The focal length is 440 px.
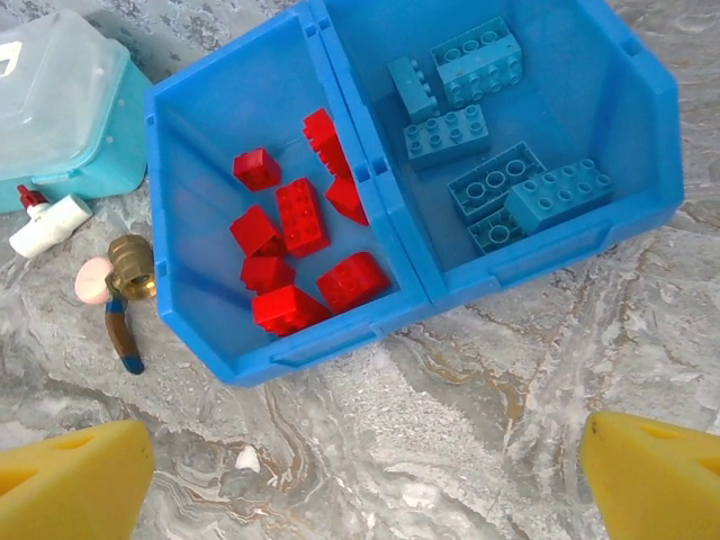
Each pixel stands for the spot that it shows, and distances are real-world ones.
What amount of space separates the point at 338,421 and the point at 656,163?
25.7cm

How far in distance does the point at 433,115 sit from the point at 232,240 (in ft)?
0.65

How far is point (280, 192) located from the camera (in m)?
0.38

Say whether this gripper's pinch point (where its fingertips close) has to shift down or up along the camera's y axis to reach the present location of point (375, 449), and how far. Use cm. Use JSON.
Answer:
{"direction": "down", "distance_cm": 8.9}

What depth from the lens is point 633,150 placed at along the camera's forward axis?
24.9 centimetres

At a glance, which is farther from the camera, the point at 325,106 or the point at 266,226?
the point at 325,106

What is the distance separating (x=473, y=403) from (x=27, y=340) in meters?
0.46

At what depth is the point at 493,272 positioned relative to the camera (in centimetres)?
26.4

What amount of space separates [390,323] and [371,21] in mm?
237

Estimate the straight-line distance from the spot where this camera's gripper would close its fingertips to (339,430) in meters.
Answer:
0.24

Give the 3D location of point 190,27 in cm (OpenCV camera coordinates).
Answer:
(-19.1, -27.1, 48.6)

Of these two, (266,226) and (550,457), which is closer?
(550,457)

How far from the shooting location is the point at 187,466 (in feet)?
1.14

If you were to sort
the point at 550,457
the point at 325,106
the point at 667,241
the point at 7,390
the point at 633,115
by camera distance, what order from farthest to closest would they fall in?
the point at 7,390, the point at 325,106, the point at 667,241, the point at 550,457, the point at 633,115

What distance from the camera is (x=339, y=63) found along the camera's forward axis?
0.29m

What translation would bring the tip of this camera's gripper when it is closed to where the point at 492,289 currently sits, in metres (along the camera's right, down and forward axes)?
(0.083, -0.023, 0.189)

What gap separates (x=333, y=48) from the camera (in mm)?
296

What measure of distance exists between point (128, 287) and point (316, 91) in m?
0.25

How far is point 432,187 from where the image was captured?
0.36m

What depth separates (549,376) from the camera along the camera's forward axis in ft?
0.93

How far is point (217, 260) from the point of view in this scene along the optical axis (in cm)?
33.7

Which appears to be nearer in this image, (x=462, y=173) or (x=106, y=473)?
(x=106, y=473)

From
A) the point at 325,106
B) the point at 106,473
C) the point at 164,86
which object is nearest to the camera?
the point at 106,473

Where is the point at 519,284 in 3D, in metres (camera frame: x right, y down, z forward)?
(0.104, 0.009, 0.289)

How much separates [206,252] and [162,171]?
6.6 cm

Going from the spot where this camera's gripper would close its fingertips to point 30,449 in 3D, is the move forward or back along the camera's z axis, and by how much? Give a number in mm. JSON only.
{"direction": "back", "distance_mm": 17}

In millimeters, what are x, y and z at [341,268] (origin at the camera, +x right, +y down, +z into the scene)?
(-15, -2, 336)
